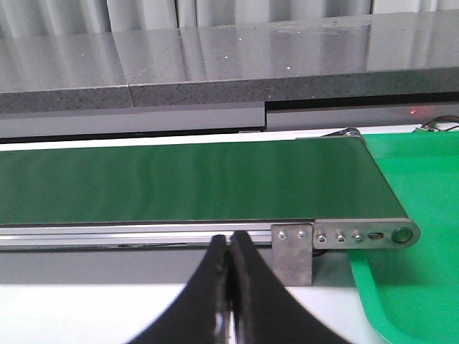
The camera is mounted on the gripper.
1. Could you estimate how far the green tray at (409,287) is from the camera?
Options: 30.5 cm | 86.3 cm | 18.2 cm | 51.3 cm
30.5 cm
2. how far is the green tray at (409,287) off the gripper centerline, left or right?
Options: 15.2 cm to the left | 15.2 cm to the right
15.2 cm to the right
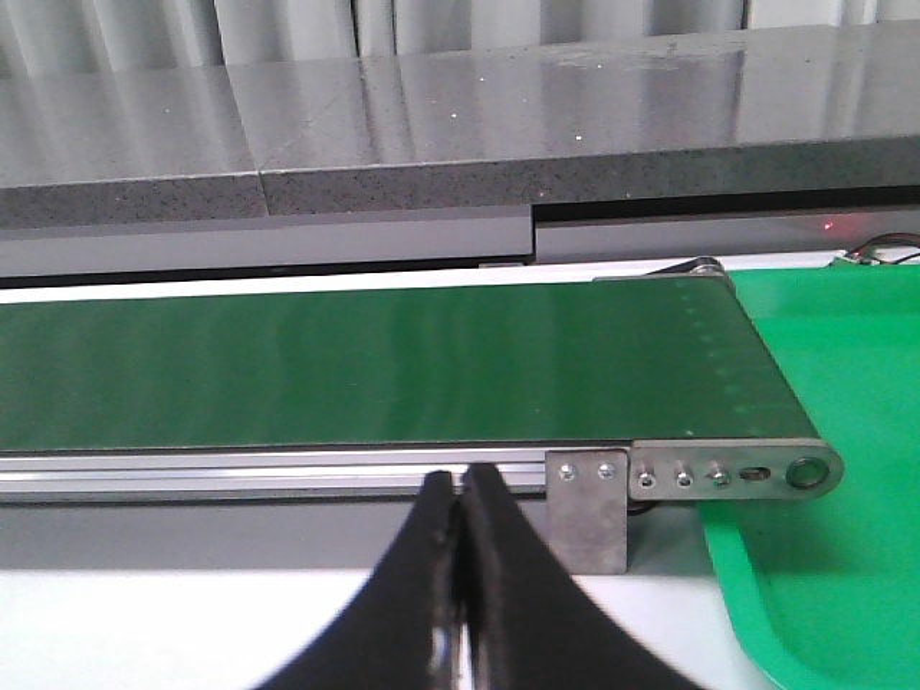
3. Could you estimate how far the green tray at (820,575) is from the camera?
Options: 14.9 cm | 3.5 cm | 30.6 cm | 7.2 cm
30.6 cm
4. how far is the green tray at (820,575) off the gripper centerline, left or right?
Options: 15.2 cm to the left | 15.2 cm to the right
15.2 cm to the right
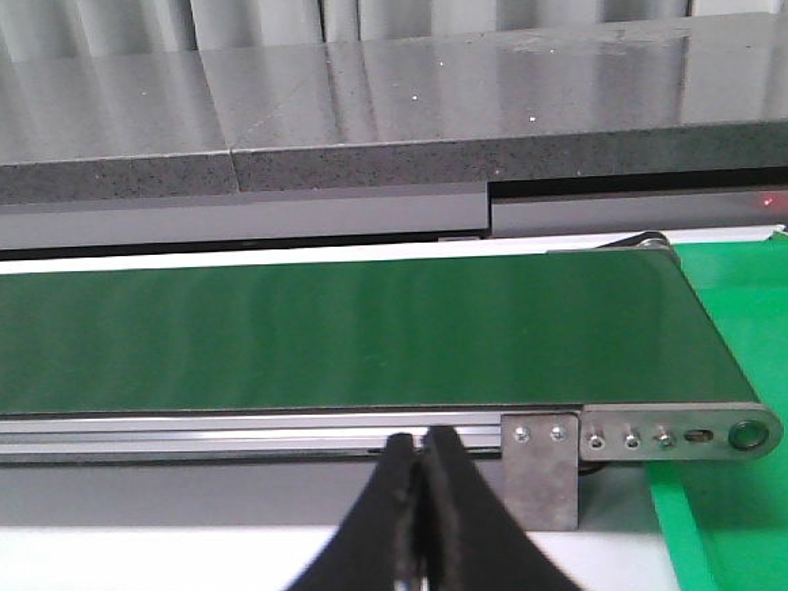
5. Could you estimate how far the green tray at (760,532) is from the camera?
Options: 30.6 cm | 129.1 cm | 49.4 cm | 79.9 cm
30.6 cm
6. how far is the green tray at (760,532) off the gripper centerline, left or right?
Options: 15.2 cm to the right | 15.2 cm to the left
15.2 cm to the right
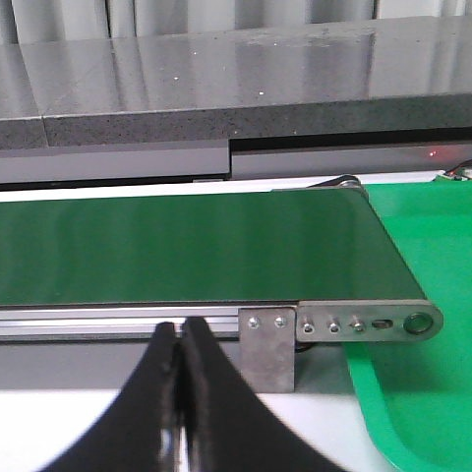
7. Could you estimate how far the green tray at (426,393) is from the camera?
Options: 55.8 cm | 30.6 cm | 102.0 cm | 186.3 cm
30.6 cm
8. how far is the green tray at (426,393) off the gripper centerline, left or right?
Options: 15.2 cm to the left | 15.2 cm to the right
15.2 cm to the right
